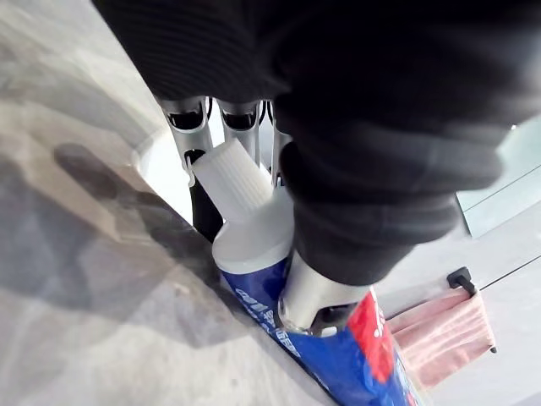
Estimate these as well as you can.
In camera coordinates, the white cap at <232, 176> has a depth of 3.4 inches.
Relative to the camera, the spot at pixel <278, 360> sits at a depth of 3.6 inches.
The estimated depth of the spot at pixel <272, 301> from the camera is 3.6 inches.
Checking the spot at pixel <169, 321> against the spot at pixel <147, 101>, the one with less depth is the spot at pixel <169, 321>.
The range from the camera to the spot at pixel <290, 227> is 3.3 inches.
The white cap at <232, 176> and the spot at pixel <290, 227> sit about 1.1 inches from each other.
